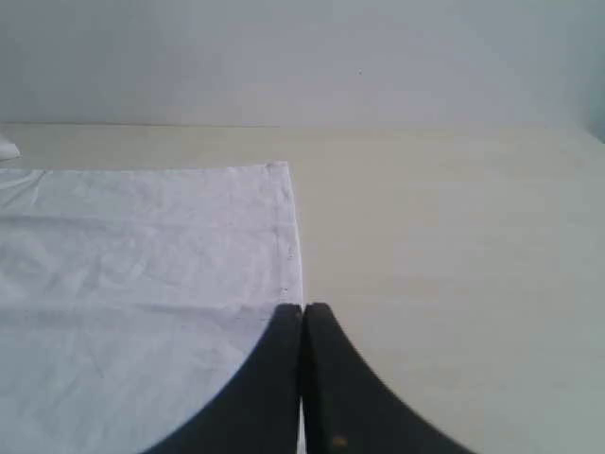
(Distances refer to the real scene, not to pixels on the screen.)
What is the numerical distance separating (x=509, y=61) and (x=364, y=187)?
10.82 inches

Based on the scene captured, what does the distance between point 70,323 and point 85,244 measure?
0.321ft

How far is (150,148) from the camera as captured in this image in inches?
23.83

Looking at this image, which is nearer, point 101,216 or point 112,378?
point 112,378

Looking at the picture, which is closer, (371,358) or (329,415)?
(329,415)

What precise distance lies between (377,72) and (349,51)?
0.048 meters

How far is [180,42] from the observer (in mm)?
600

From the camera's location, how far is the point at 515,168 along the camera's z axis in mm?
562

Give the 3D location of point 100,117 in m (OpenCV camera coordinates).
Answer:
(-0.287, -0.133, 0.672)

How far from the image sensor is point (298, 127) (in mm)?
661

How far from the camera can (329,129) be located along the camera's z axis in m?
0.659

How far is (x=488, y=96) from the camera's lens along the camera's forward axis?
0.642 metres

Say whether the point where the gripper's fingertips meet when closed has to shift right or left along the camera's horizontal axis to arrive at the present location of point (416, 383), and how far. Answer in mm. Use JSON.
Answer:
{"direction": "right", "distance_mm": 77}

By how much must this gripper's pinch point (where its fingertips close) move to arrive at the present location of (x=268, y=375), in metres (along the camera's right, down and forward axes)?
(-0.005, -0.003, -0.038)

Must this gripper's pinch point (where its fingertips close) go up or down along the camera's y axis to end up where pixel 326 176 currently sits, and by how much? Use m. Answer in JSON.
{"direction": "up", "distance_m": 0.072}

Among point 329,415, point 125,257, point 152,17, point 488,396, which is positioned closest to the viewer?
point 329,415

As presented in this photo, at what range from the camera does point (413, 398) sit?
304 mm

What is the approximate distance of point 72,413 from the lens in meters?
0.294

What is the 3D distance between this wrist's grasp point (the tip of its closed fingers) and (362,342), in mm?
233

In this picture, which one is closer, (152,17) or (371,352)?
(371,352)

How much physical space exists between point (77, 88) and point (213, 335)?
464mm

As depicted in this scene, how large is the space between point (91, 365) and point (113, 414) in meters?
0.045

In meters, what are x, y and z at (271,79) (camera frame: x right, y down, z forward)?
(-0.040, -0.177, 0.631)

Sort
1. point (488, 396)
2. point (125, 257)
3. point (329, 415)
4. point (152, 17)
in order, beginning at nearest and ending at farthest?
point (329, 415), point (488, 396), point (125, 257), point (152, 17)

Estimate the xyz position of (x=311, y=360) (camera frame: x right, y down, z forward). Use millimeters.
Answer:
(2, 29, 90)

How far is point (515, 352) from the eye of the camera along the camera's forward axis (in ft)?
1.104

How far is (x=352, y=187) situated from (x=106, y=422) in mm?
332
